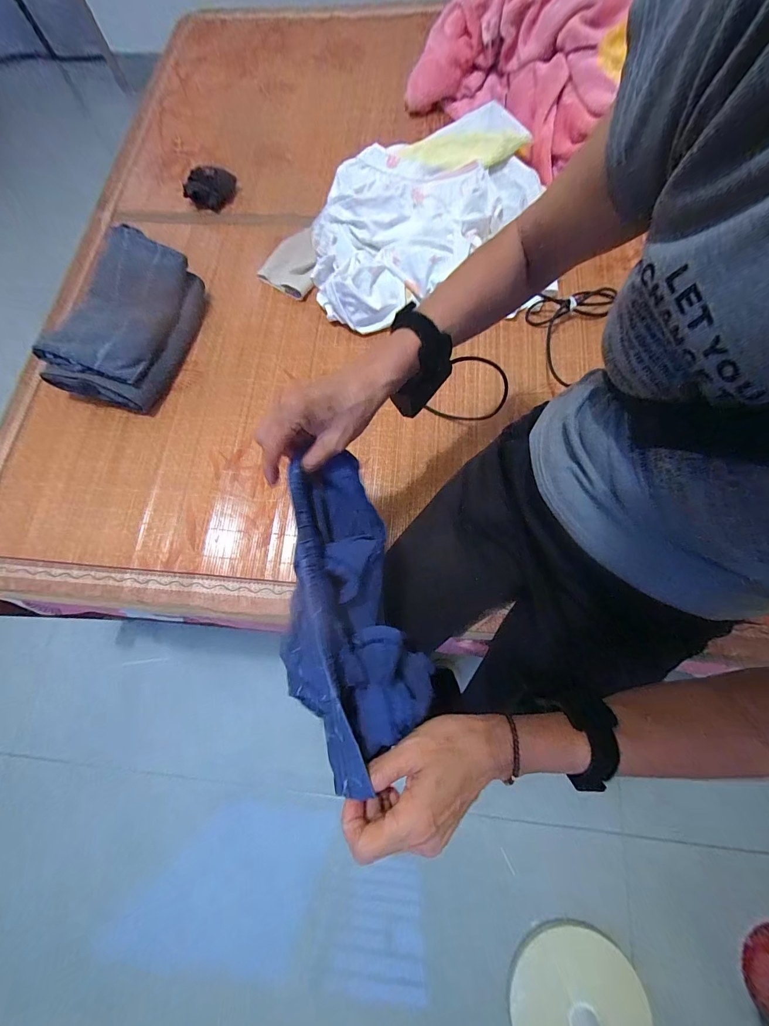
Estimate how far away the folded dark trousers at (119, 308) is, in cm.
58.9
